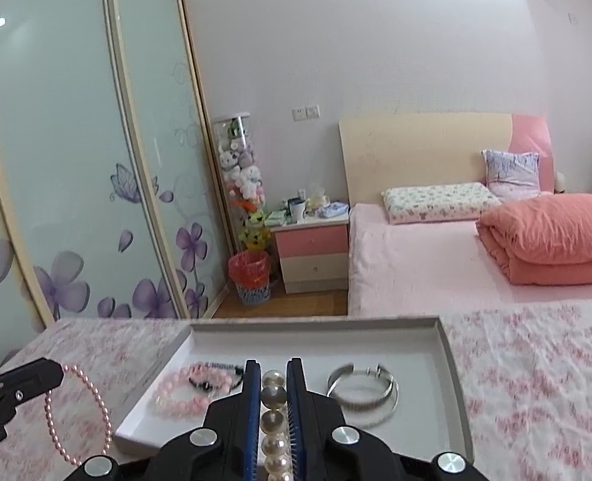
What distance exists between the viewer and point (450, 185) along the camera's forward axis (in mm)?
1964

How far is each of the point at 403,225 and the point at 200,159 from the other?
1.32m

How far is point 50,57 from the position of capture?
0.94 meters

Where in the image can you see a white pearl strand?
(275, 451)

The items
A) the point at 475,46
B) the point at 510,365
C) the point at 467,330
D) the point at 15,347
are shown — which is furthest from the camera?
the point at 475,46

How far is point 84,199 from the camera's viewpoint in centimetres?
116.1

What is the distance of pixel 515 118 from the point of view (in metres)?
1.84

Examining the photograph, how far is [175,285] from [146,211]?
1.352 feet

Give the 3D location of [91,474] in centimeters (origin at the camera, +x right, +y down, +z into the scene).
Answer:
(-4.5, 5.0, 5.2)

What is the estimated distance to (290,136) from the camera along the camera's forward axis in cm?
222.3

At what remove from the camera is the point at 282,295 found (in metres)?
2.16

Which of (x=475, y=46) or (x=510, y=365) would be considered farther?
(x=475, y=46)

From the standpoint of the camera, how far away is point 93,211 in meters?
1.20

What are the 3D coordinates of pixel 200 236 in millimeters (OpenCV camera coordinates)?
(-584, -29, 2059)

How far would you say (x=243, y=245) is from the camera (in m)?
2.33

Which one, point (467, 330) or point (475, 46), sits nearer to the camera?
point (467, 330)

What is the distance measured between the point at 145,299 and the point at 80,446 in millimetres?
1297

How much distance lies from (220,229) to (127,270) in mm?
1019
